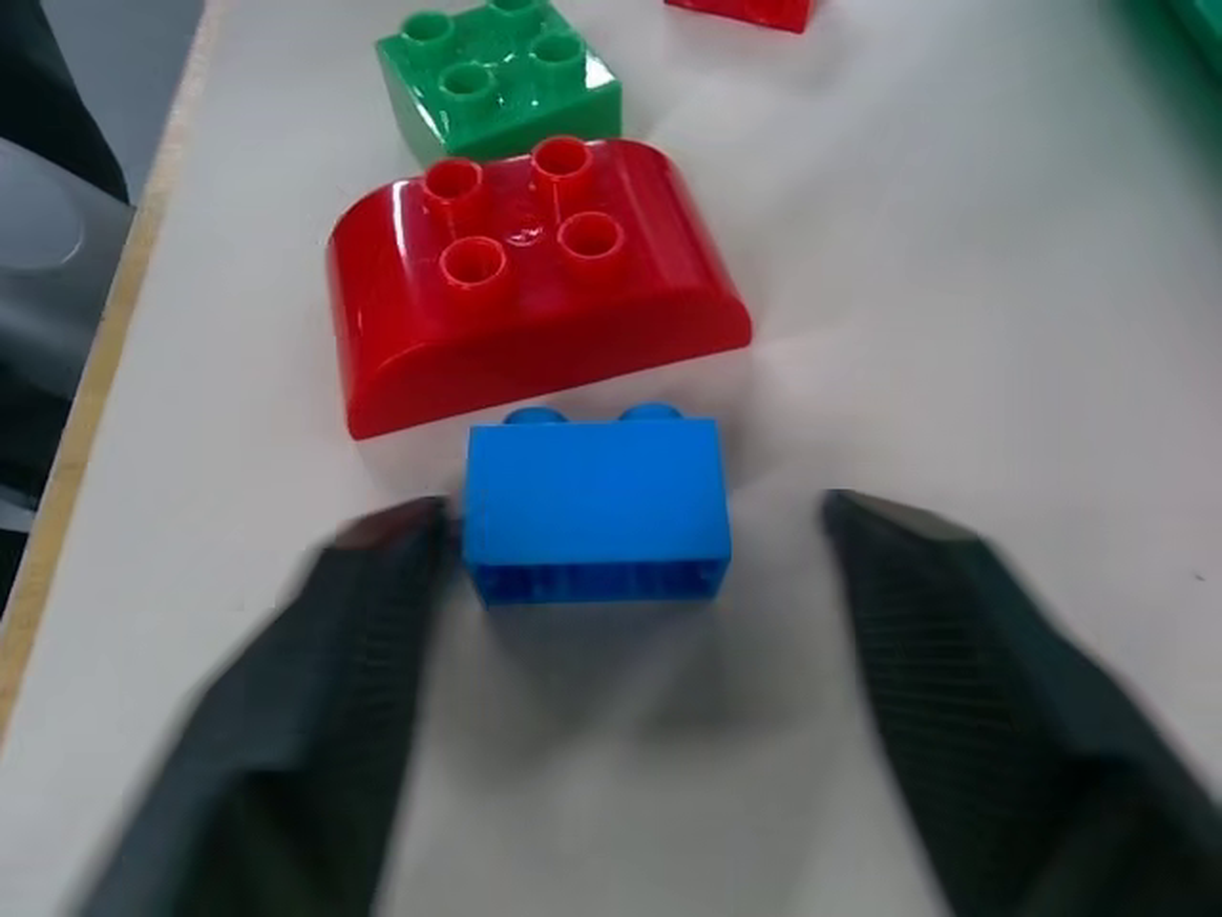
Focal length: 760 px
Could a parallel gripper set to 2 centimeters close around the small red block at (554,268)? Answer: no
